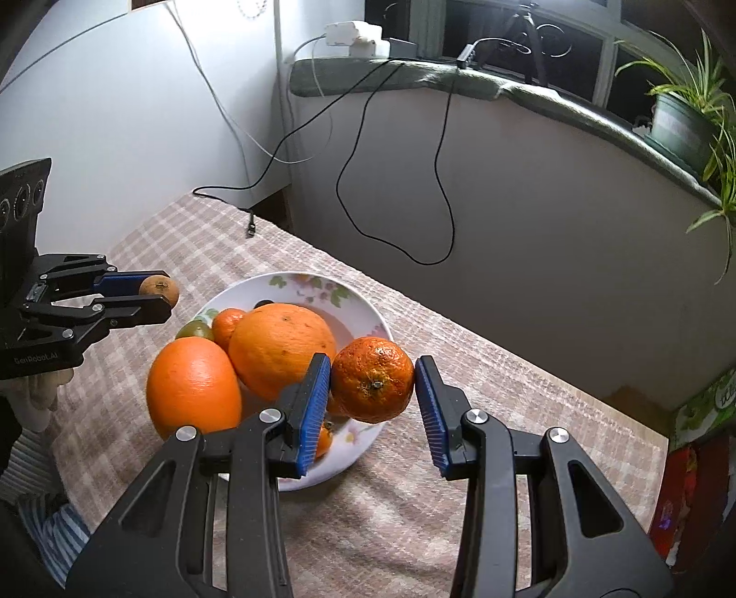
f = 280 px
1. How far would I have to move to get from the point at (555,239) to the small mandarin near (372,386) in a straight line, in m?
0.426 metres.
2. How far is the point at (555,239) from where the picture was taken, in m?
0.385 metres.
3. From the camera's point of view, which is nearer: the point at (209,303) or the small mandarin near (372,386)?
The small mandarin near (372,386).
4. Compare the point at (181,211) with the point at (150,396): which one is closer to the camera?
The point at (150,396).
